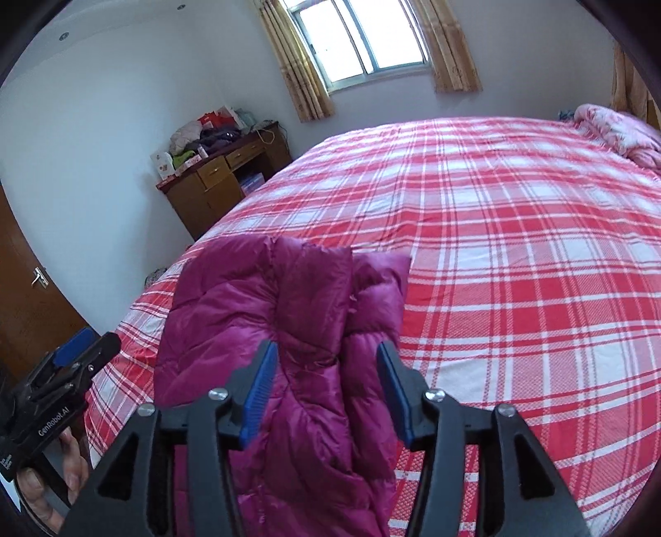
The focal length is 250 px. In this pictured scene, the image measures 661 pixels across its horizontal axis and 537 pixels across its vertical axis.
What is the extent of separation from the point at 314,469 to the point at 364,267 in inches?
7.53

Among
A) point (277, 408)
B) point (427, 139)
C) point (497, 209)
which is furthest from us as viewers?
point (427, 139)

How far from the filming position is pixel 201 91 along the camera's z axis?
1791 mm

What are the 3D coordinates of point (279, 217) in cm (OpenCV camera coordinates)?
(-10.3, -15.0, 57.6)

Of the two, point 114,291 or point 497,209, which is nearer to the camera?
point 497,209

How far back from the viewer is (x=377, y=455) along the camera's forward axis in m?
0.11

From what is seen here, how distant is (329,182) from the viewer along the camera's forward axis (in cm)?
64.8

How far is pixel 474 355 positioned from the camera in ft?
0.61

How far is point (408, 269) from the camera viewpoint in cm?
26.7

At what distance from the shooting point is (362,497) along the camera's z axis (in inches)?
3.61

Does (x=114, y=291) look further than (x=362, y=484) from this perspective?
Yes

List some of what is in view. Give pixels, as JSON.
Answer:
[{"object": "brown door", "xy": [29, 298]}]

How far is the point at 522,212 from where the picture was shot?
0.29m

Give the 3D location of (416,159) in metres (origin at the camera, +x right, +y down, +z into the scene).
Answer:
(0.249, -0.326, 0.583)

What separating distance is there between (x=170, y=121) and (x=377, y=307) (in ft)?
8.10

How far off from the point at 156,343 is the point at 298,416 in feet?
1.20

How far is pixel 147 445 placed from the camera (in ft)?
0.16

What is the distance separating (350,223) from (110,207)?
6.406ft
